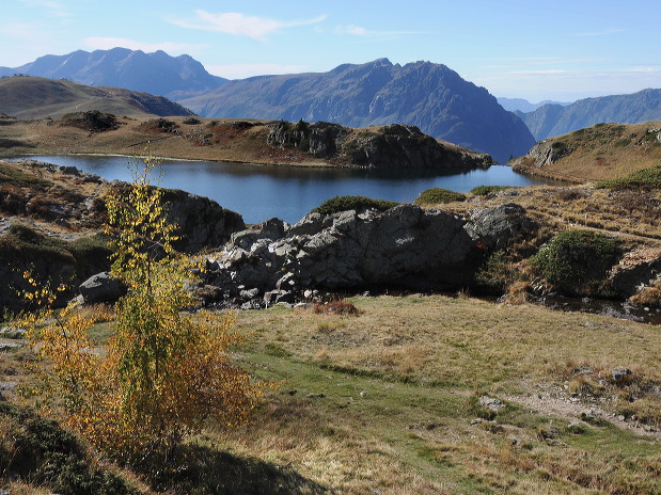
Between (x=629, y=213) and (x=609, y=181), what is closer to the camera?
(x=629, y=213)

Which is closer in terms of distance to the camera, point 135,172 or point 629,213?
point 135,172

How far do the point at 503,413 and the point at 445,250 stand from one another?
25026mm

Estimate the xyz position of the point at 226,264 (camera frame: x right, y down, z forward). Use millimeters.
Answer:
(-8538, 1373, 38208)

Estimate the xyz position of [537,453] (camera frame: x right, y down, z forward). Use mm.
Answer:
(6481, 6465, 14287)

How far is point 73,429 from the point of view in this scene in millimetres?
10902

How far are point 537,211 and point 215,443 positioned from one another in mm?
41640

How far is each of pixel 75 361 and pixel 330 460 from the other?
7441 millimetres

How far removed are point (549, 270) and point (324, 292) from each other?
1868 centimetres

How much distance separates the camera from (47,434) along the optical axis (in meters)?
10.0

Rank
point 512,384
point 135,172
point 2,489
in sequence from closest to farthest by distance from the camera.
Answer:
point 2,489 < point 135,172 < point 512,384

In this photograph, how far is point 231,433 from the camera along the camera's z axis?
49.4 feet

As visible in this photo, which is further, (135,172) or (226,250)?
(226,250)

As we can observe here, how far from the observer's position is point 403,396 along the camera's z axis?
1863cm

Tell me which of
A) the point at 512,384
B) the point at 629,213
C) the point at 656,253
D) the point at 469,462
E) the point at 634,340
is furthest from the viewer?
the point at 629,213

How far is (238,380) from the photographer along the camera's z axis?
38.5 feet

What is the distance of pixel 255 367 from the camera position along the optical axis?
21.3m

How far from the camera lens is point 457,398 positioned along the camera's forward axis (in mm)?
18370

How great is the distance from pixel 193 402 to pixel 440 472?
288 inches

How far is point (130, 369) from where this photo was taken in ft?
33.2

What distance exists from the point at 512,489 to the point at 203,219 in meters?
42.5

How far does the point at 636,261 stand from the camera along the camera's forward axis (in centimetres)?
3593

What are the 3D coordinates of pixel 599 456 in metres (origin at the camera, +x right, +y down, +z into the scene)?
(8.34, 6.47, 14.11)
